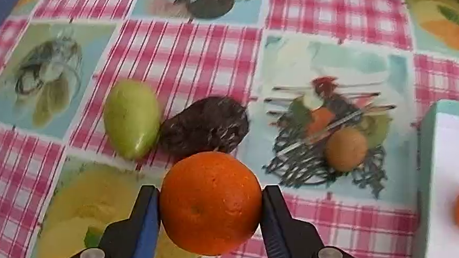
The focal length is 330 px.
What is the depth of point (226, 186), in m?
0.106
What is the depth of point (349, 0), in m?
0.257
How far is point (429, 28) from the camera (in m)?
0.231
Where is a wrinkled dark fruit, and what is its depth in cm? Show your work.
Position in the image: (215, 123)
Opposite edges: (160, 132), (248, 120)
Span in pixels = √((248 − 160)² + (132 − 120)²) = 89 px
Physical span ≈ 5.5 cm
Distance = focal length × physical span ÷ span in pixels = 330 × 5.5 ÷ 89 = 20.4 cm
